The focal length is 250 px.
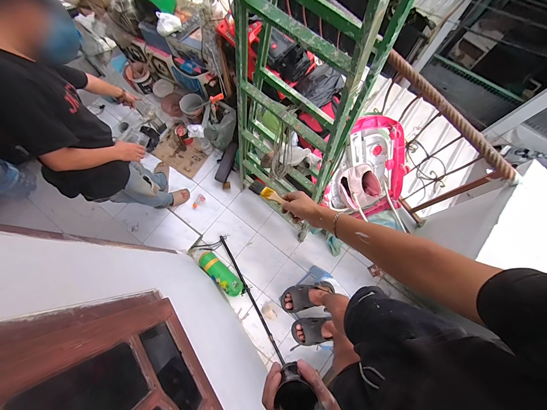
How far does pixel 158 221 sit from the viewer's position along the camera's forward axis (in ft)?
5.58

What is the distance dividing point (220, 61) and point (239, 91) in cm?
88.4

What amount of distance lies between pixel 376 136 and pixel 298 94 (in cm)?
70.4

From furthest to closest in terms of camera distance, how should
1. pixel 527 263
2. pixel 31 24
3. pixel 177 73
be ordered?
pixel 177 73 → pixel 527 263 → pixel 31 24

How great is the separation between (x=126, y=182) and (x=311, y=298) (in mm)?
1036

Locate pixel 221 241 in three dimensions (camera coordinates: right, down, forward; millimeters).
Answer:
(-372, 260, 1780)

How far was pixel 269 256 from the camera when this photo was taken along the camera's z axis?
69.32 inches

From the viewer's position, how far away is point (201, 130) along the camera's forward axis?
168.4 cm

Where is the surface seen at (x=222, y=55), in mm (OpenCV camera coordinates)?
(-326, -960, 1600)

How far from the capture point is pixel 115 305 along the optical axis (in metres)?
0.66

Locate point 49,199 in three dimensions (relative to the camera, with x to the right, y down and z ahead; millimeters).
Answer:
(-1574, -38, 1748)

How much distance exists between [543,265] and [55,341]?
1.37 metres

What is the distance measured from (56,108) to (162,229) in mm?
1066

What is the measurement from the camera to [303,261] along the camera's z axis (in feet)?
5.70

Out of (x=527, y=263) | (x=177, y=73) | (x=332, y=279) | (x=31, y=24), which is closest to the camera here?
(x=31, y=24)

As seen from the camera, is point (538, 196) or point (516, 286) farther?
point (538, 196)

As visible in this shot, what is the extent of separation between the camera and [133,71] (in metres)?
1.88

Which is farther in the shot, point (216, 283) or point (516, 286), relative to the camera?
point (216, 283)

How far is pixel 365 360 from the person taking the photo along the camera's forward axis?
1.782 feet

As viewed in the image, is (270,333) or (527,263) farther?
(270,333)

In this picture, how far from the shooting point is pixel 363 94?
2.262 feet

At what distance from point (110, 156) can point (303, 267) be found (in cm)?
129.8

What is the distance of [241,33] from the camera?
69.8 centimetres
